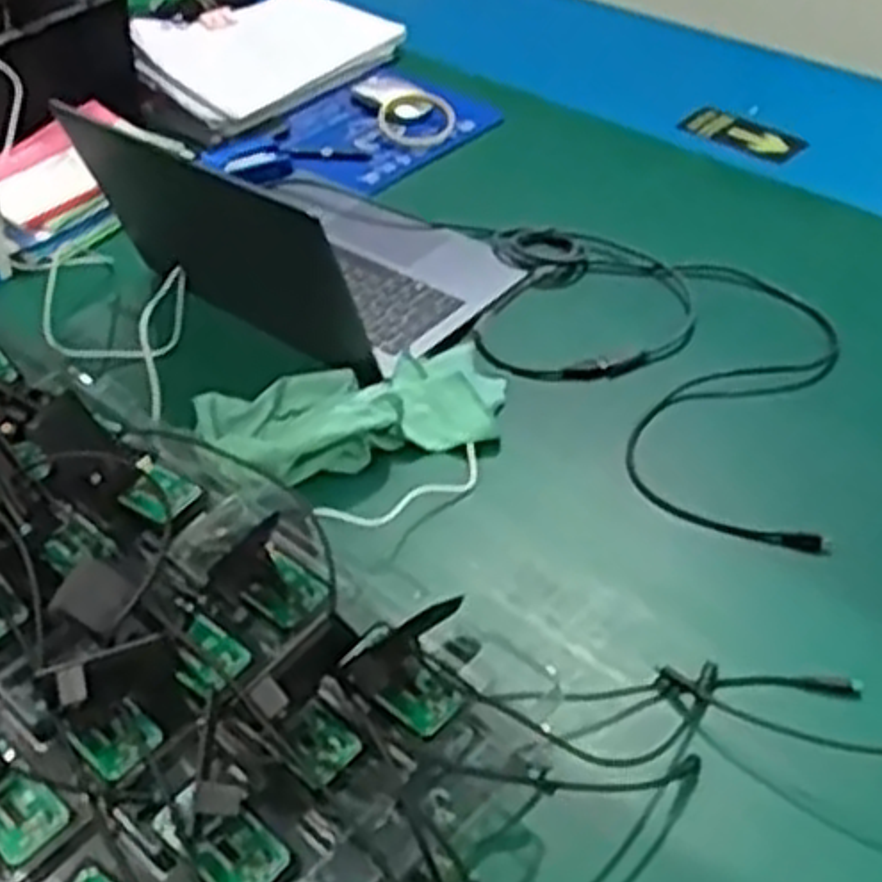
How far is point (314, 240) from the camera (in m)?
1.056
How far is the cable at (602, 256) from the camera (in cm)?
104.7
